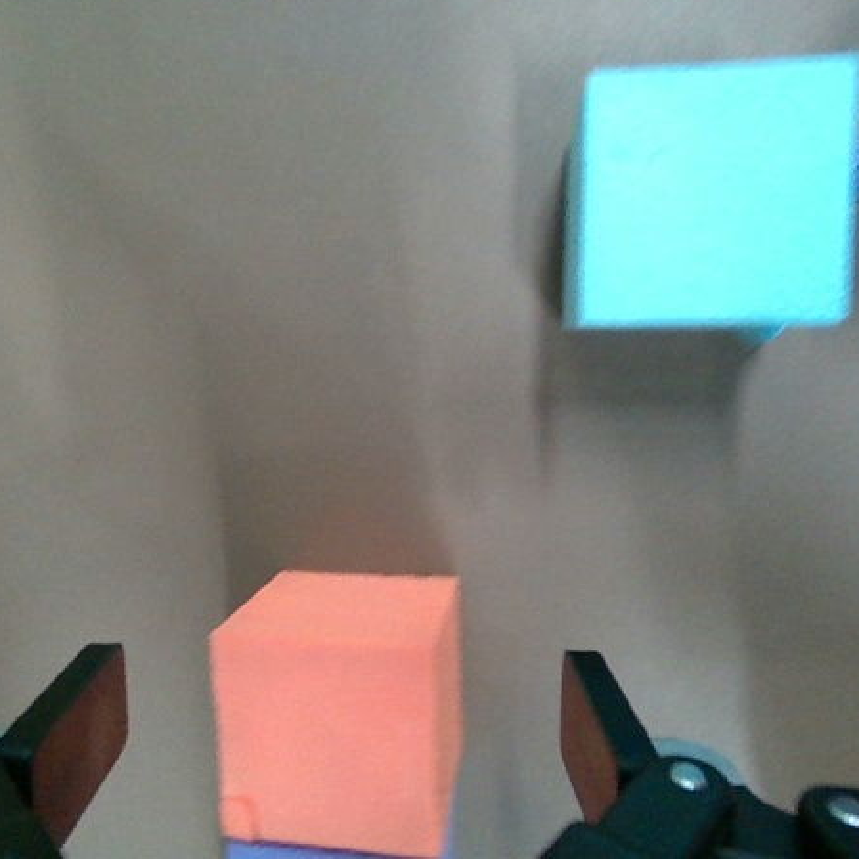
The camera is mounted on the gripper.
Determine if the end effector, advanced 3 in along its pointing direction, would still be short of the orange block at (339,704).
no
